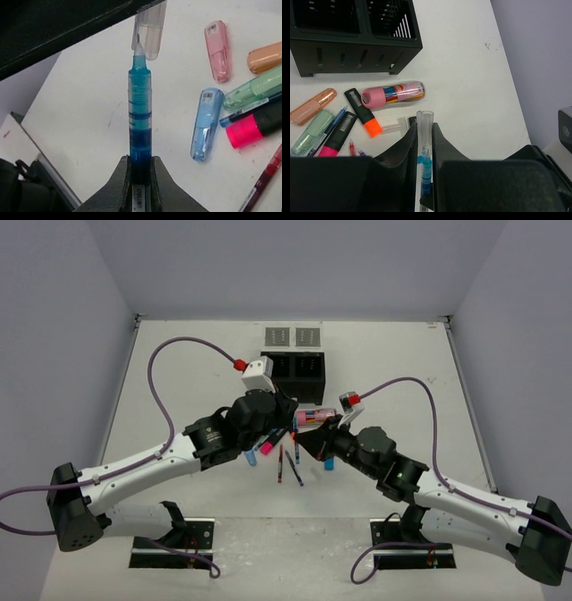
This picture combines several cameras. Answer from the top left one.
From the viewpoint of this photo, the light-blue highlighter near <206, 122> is 36 centimetres away.
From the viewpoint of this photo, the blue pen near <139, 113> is 13 centimetres away.
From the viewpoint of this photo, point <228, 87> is 38 centimetres away.
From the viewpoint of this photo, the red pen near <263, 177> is 30 centimetres away.
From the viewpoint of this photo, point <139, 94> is 13 centimetres away.
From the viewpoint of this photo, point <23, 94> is 73 centimetres away.
